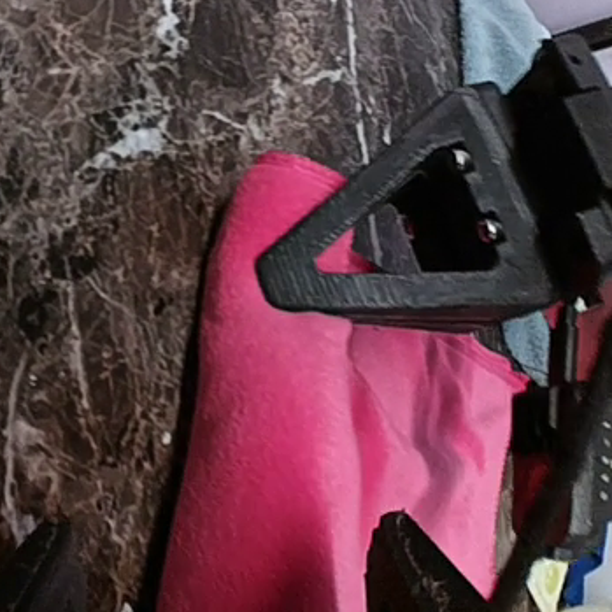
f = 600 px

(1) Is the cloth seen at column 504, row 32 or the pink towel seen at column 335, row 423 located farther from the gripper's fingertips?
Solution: The cloth.
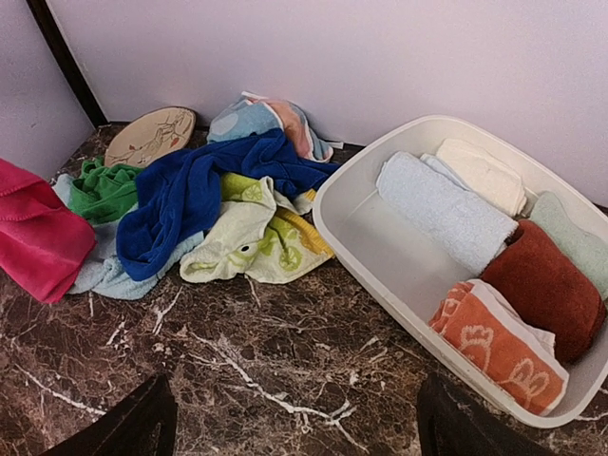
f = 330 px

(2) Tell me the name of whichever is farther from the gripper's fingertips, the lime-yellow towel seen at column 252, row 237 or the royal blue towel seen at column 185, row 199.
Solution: The royal blue towel.
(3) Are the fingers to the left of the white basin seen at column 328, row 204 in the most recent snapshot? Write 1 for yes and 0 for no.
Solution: 1
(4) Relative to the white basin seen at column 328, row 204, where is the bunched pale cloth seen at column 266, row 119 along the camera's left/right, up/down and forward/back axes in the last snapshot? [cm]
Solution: 7.5 cm left, then 12.6 cm up, then 8.5 cm forward.
